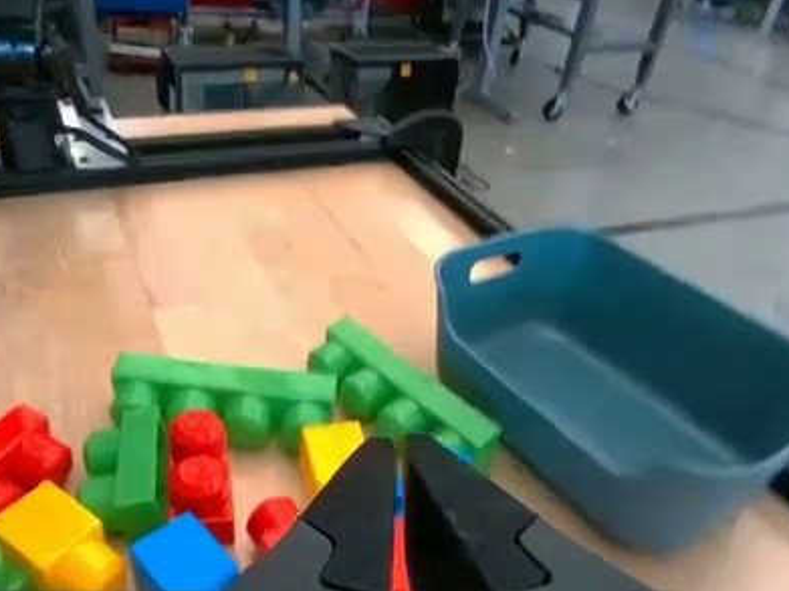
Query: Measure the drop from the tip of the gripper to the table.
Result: 7.6 inches
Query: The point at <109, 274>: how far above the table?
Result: 0.0 inches
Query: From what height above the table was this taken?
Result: 10.8 inches
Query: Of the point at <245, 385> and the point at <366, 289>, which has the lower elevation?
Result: The point at <366, 289>
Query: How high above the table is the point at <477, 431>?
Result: 1.3 inches
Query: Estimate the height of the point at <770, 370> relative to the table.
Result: 2.6 inches
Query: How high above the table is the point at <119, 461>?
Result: 1.2 inches
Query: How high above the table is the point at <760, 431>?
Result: 1.3 inches
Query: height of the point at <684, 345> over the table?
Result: 1.9 inches
